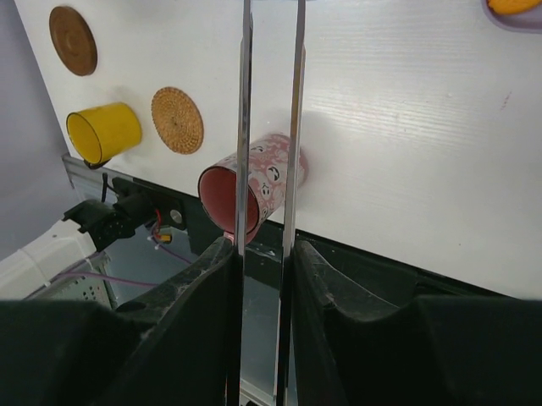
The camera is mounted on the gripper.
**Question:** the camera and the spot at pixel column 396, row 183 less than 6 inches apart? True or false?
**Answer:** False.

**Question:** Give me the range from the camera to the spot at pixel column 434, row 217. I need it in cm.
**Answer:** Around 37.4 centimetres.

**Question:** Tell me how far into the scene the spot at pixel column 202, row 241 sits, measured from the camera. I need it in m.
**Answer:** Around 0.632 metres.

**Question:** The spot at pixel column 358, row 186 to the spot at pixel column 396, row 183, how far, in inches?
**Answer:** Around 1.8 inches.

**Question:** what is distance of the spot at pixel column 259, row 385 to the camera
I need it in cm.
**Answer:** Around 79.6 centimetres.

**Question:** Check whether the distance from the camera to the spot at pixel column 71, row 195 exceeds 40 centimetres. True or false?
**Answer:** True.

